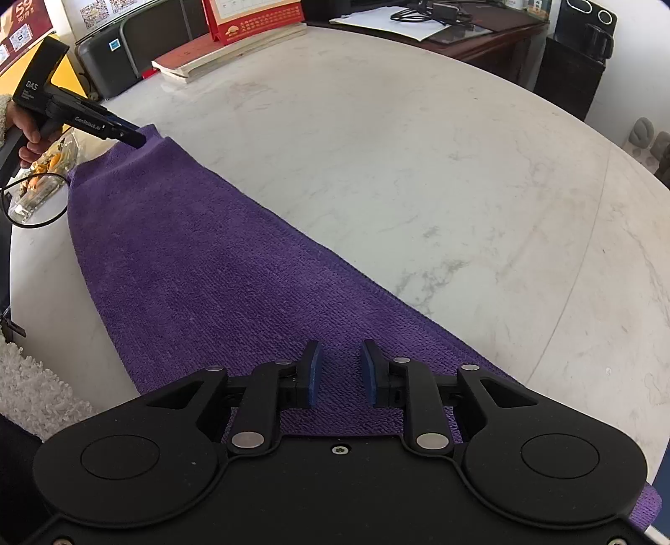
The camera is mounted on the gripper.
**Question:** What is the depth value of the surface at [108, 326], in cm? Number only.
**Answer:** 17.9

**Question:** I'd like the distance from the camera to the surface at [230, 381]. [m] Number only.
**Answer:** 0.088

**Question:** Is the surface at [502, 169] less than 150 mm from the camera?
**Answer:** no

